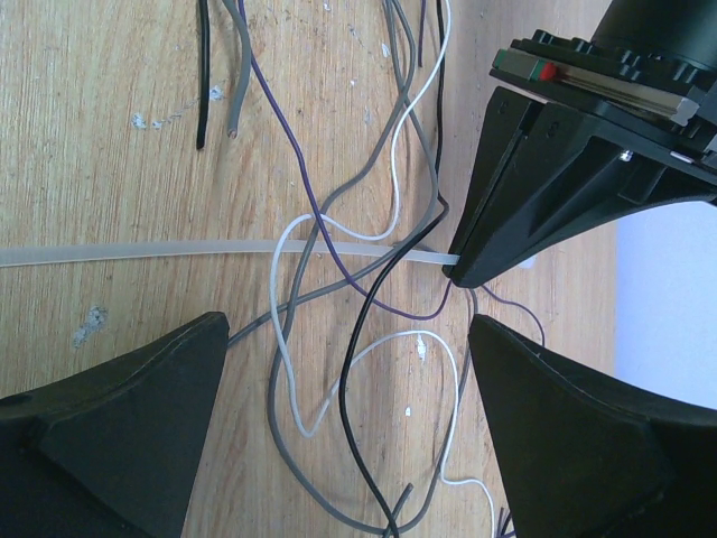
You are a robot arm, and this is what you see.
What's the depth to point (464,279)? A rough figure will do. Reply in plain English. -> Its depth is about 190 millimeters.
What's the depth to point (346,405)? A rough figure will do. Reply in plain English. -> Its depth is about 204 millimeters.
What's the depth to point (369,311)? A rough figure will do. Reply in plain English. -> Its depth is about 215 millimeters.
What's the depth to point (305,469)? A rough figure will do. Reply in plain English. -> Its depth is about 186 millimeters.
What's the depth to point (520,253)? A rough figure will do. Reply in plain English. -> Its depth is about 190 millimeters.
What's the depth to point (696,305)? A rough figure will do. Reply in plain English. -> Its depth is about 566 millimeters.
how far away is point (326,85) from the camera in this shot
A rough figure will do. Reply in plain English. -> Estimated at 193 millimeters.
